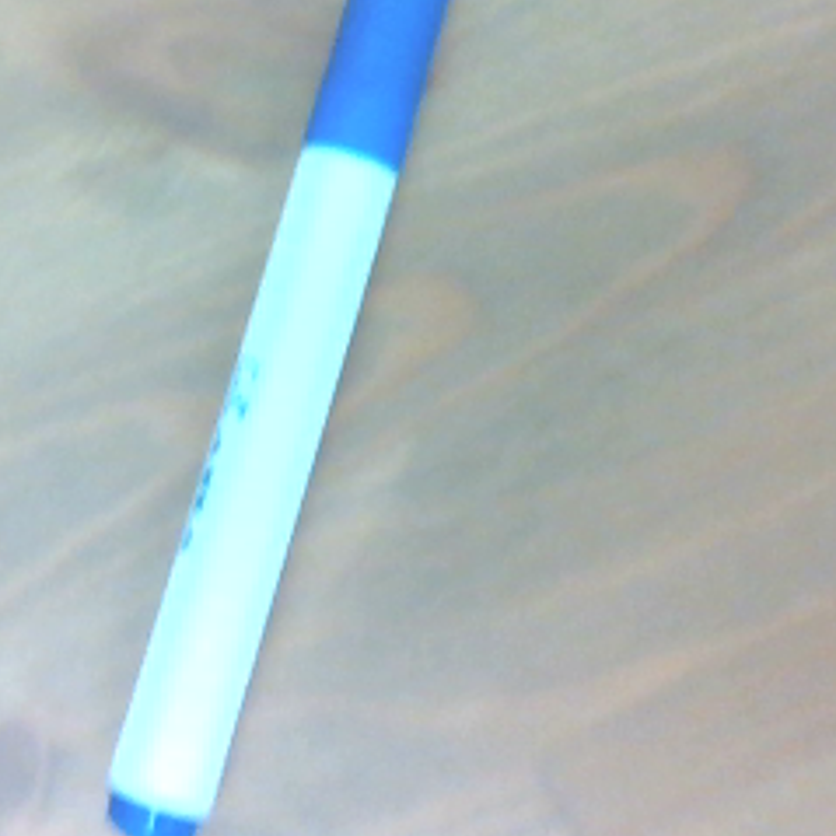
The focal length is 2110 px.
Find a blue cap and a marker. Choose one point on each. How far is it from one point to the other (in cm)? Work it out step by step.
Blue cap: at (397, 5), depth ≈ 31.8 cm
Marker: at (187, 704), depth ≈ 29.7 cm
Gap in the image plane ≈ 10.4 cm
Depth gap = 31.8 − 29.7 = 2.1 cm
Total distance = √(gap in the image plane² + depth gap²) = √(10.4² + 2.1²) = 10.6 cm
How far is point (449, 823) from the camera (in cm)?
30.7
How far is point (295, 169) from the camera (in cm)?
32.6
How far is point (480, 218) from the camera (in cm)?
32.4
